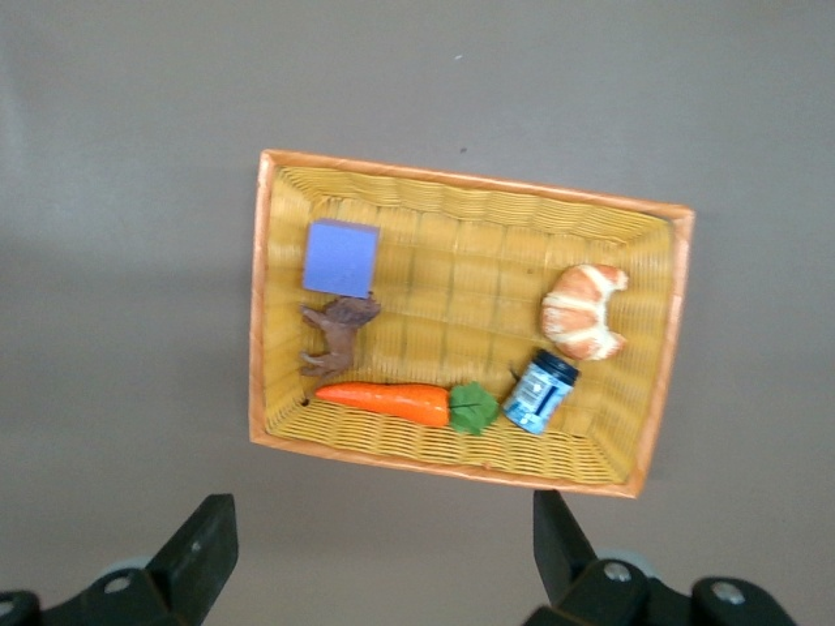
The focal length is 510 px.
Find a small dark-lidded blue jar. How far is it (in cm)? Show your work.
Location: (549, 377)
Endpoints: (519, 424), (561, 360)
Apparent size = sqrt((561 - 519)^2 + (424 - 360)^2) = 77 px
Actual size: about 7.5 cm
Depth = focal length * actual size / apparent size = 510 * 7.5 / 77 = 49.7 cm
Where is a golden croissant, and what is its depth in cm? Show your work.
Location: (576, 305)
Endpoints: (583, 359), (585, 265)
Apparent size = sqrt((585 - 583)^2 + (359 - 265)^2) = 94 px
Actual size: about 9.1 cm
Depth = focal length * actual size / apparent size = 510 * 9.1 / 94 = 49.4 cm
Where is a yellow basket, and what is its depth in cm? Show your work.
Location: (474, 247)
Endpoints: (252, 297), (674, 354)
Apparent size = sqrt((674 - 252)^2 + (354 - 297)^2) = 426 px
Actual size: about 39.5 cm
Depth = focal length * actual size / apparent size = 510 * 39.5 / 426 = 47.3 cm
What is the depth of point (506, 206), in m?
0.470
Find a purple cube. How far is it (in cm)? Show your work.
Location: (341, 257)
Endpoints: (335, 294), (345, 222)
Apparent size = sqrt((345 - 335)^2 + (294 - 222)^2) = 73 px
Actual size: about 6.6 cm
Depth = focal length * actual size / apparent size = 510 * 6.6 / 73 = 46.1 cm
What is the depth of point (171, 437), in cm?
56.1
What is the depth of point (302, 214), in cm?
49.4
